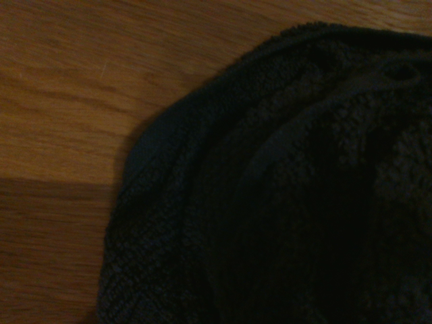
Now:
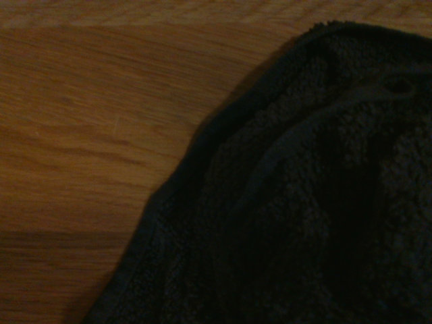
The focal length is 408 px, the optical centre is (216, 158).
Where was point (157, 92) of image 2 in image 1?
[150, 38]
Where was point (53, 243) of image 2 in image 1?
[26, 190]
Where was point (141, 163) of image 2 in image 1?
[127, 111]
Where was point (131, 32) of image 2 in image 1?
out of view
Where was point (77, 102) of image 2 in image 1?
[65, 45]
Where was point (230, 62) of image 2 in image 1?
[231, 9]
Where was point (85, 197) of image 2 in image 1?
[64, 144]
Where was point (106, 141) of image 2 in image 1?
[92, 86]
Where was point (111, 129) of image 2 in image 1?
[97, 74]
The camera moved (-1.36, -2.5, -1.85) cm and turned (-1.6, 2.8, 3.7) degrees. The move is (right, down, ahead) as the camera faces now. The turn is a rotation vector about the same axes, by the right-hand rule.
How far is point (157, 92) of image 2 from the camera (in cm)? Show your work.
In image 1: (150, 38)
Lens distortion: small
With the camera's turn undone = (150, 38) rotated by (1.6, -2.8, -3.7) degrees = (121, 30)
Parallax in y = 30 - 92 = -62 px
Pixels from centre = 30 - 158 = -128 px
Depth = (focal length * move down - pixels from centre * move ahead) / parallax = (408 * (-2.5) - (-128) * (-1.85)) / (-62) = (-1020 - 236.8) / (-62) = -1256.8 / (-62) = 20.3 cm
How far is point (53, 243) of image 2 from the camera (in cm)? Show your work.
In image 1: (26, 190)
Lens distortion: small
With the camera's turn undone = (26, 190) rotated by (1.6, -2.8, -3.7) degrees = (4, 192)
Parallax in y = 192 - 243 = -51 px
Pixels from centre = 192 - 158 = 34 px
Depth = (focal length * move down - pixels from centre * move ahead) / parallax = (408 * (-2.5) - 34 * (-1.85)) / (-51) = (-1020 - (-62.9)) / (-51) = -957.1 / (-51) = 18.8 cm
